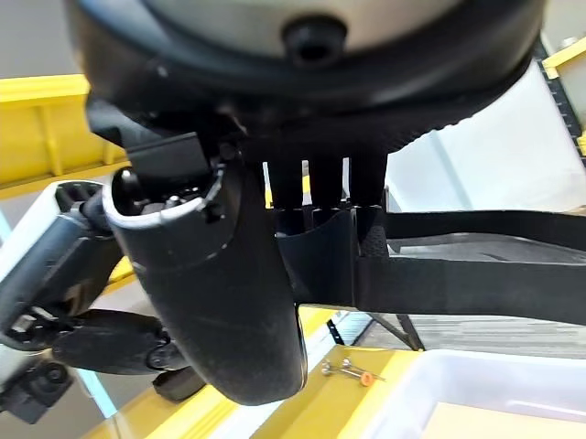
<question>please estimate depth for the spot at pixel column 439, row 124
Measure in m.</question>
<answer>Around 0.062 metres.</answer>
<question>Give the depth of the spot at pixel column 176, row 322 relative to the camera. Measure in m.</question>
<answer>Around 0.066 metres.</answer>
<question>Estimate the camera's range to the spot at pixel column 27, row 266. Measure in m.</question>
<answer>Around 0.154 metres.</answer>
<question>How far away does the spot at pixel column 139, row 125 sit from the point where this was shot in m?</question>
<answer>Around 0.056 metres.</answer>
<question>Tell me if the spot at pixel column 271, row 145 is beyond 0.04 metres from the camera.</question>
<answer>Yes.</answer>
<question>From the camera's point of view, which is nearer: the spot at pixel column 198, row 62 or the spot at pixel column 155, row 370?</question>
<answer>The spot at pixel column 198, row 62.</answer>
